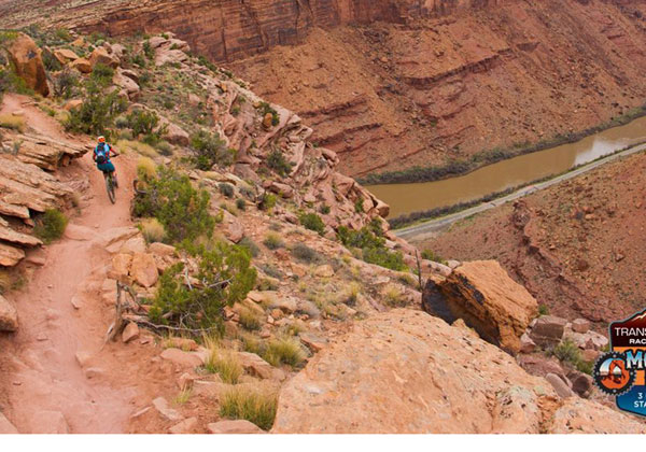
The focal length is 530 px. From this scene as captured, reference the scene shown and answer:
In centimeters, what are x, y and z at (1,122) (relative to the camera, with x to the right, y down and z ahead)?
(-696, -225, 1141)

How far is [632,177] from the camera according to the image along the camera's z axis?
1013 inches

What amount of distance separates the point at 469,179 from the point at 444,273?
30.5 metres

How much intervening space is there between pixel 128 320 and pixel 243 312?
5.90 feet

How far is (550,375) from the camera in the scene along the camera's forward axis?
31.8 feet

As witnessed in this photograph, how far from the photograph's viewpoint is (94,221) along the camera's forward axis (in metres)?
10.1

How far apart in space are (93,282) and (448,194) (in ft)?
125

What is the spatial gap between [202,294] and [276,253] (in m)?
4.72

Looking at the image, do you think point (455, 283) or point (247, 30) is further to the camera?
point (247, 30)

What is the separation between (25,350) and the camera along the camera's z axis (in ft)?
20.2

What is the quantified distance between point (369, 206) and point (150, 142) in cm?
1138

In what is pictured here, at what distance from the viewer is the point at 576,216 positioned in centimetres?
2545

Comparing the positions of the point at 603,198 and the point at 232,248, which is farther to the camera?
the point at 603,198

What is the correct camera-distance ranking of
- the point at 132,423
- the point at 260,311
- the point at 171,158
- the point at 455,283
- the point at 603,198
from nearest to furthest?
the point at 132,423
the point at 260,311
the point at 455,283
the point at 171,158
the point at 603,198

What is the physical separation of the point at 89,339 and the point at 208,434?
2.55m

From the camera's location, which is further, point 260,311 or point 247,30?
point 247,30

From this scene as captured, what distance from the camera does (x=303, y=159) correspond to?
22953 millimetres

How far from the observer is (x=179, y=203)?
35.1 ft

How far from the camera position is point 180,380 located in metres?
5.80

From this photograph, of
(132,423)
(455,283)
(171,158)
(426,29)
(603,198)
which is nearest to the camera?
(132,423)

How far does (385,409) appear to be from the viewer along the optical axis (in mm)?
4941

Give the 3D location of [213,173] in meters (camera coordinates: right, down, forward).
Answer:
(-3.31, -1.58, 15.98)

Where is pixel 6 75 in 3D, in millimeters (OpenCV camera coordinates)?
(-8681, -4126, 14469)
